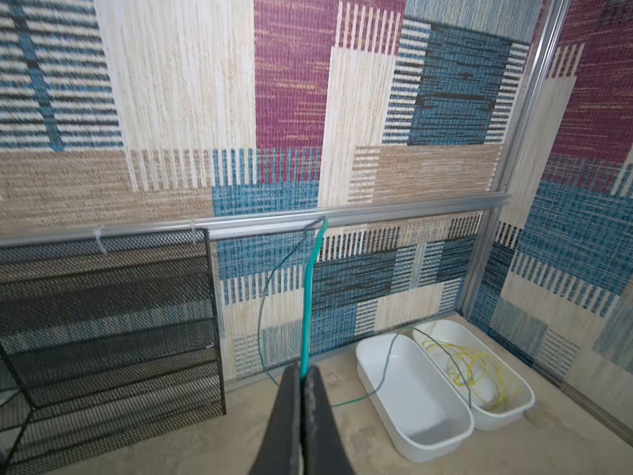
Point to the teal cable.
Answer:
[307, 290]

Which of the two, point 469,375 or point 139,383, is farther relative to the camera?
point 469,375

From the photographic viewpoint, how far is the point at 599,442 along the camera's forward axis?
1.914 ft

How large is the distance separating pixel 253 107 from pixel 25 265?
403mm

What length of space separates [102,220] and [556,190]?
3.195 feet

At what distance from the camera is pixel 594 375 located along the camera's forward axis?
66.8cm

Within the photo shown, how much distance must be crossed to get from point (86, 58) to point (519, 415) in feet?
3.178

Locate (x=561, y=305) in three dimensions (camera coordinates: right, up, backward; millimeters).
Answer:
(617, -160, -704)

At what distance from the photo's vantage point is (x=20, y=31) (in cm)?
29.7

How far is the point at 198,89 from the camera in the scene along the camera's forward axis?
15.58 inches

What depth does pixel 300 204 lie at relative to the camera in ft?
1.827

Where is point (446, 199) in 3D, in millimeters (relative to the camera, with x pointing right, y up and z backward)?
(317, 89, -665)

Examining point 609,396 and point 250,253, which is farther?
point 609,396

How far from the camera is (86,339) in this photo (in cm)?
47.5

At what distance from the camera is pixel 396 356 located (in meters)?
0.721

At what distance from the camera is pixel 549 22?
0.621 metres

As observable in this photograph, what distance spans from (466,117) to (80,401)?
0.992 meters

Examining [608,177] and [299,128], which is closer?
[299,128]
